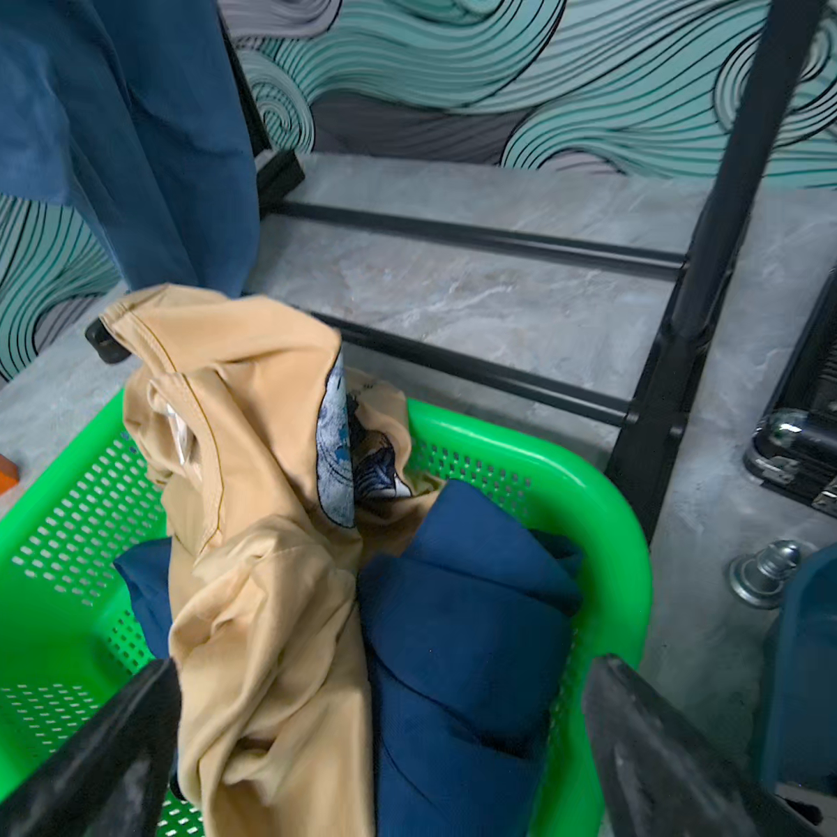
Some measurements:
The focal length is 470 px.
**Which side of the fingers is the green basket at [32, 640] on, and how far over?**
Estimate: 9.4 in left.

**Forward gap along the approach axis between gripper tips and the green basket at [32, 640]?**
Something like 6.3 in.

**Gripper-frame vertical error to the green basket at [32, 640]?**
Go 7.4 in down.

